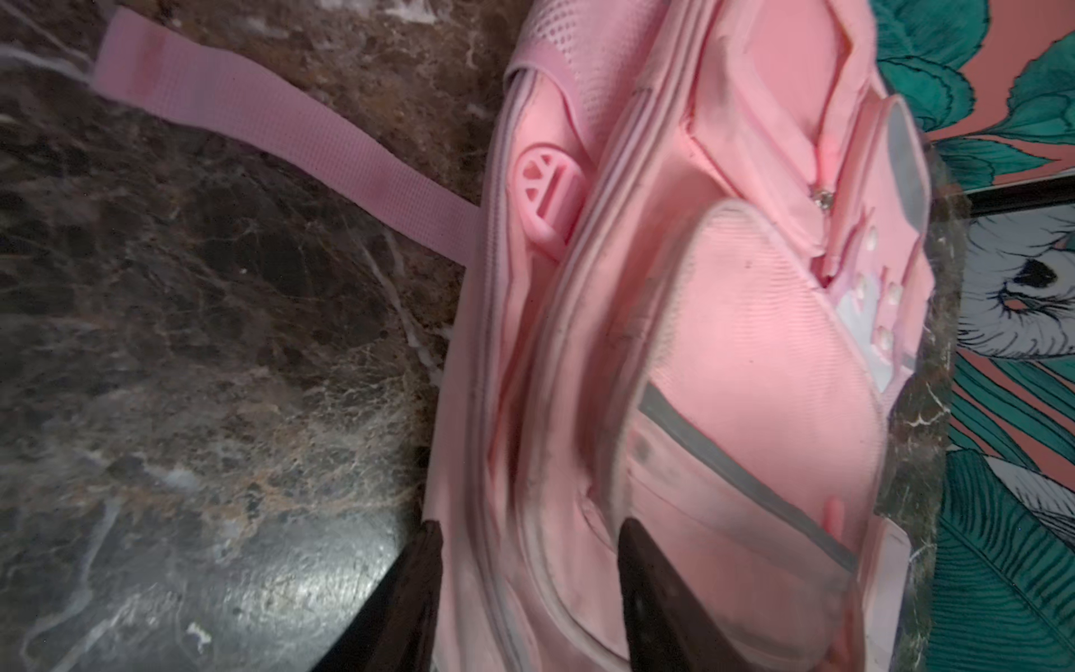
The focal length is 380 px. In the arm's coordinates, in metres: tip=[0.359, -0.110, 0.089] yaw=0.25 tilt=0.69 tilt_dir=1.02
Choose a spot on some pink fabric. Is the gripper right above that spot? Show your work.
Pink fabric: pixel (203, 87)
Where the gripper would land: (486, 506)
Error right in the image ≈ -0.074 m
Error up in the image ≈ 0.123 m
Image right, in the arm's axes = (cos(yaw), sin(yaw)) = (cos(0.25), sin(0.25)) = (0.969, 0.247)
Image up, in the arm's axes = (-sin(yaw), cos(yaw)) = (-0.247, 0.969)
Move = error right × image right + error up × image up = -0.074 × (0.969, 0.247) + 0.123 × (-0.247, 0.969) = (-0.102, 0.101) m
New position = tip + move = (0.359, -0.110) + (-0.102, 0.101) = (0.257, -0.009) m
Length of the move = √((-0.102)² + 0.101²) = 0.144 m
Lined up (within 0.02 m)? 0.144 ≥ 0.02, so no
